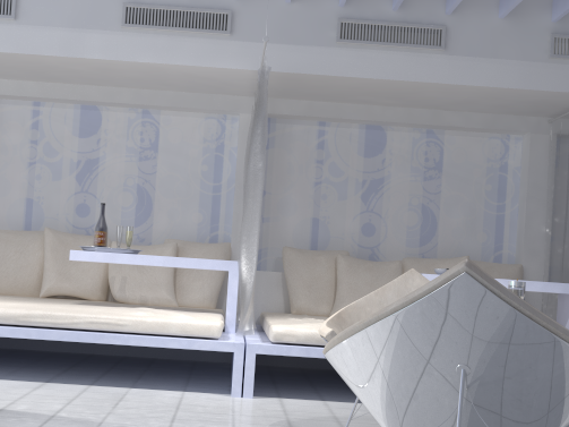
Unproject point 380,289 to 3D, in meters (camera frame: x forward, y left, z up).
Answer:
(4.86, -0.46, -0.37)

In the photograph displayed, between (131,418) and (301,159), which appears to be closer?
(131,418)

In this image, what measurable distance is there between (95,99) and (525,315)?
17.9 feet

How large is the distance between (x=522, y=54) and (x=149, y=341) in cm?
313

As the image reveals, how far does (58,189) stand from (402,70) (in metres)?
2.81

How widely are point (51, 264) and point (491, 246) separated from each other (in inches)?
132

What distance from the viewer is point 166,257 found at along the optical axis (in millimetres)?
6256

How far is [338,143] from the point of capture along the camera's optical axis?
7.79 metres

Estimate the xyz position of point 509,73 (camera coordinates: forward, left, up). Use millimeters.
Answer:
(6661, -1471, 916)

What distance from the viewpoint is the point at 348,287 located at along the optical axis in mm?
7313

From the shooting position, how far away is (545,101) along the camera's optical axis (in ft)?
23.1

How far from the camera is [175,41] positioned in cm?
656

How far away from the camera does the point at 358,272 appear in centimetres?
738

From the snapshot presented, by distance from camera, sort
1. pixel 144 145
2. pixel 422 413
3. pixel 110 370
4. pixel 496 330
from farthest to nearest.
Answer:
pixel 144 145
pixel 110 370
pixel 422 413
pixel 496 330

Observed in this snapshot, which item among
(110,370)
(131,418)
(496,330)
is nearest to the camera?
(496,330)

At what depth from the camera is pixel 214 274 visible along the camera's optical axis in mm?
7363

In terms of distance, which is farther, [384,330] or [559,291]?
[559,291]

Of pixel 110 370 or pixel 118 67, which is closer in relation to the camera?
pixel 110 370

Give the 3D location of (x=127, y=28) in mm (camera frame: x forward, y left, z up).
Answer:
(6547, 1024, 1198)

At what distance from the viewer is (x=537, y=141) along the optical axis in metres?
7.67

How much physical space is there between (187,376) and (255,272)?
111cm

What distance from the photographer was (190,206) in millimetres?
7700

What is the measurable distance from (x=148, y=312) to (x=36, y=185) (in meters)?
2.35
